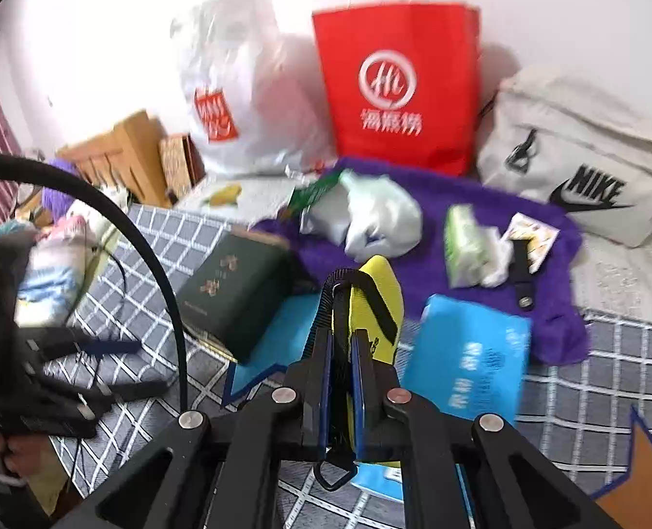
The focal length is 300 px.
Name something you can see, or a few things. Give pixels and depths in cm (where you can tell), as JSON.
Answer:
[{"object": "wooden headboard", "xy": [126, 145], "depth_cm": 77.7}, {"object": "red paper bag", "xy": [397, 87], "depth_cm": 35.2}, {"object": "checked bedspread", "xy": [626, 368]}, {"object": "white plastic shopping bag", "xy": [238, 92], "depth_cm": 37.8}, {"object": "blue tissue pack", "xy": [471, 362], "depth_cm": 17.4}, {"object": "green tissue pack", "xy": [463, 244], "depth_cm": 25.2}]

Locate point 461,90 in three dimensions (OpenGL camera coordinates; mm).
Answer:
(172, 225, -308)

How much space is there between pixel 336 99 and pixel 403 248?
0.273 meters

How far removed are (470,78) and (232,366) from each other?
17.29 inches

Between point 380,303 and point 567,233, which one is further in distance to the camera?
point 567,233

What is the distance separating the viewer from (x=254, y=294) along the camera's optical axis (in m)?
0.262

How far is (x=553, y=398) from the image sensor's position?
182 millimetres

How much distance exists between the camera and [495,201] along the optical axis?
340 millimetres

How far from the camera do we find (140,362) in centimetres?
27.3

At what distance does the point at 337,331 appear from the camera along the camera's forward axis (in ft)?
0.385

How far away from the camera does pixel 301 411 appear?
0.243ft

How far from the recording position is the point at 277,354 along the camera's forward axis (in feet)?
0.889

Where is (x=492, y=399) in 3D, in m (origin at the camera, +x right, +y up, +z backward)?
(0.104, -0.086, -0.152)

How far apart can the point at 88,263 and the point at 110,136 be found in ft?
1.601

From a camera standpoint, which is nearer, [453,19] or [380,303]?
[380,303]

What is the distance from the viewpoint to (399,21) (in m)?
0.280

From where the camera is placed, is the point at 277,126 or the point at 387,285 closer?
the point at 387,285

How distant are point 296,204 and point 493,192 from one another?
0.255m
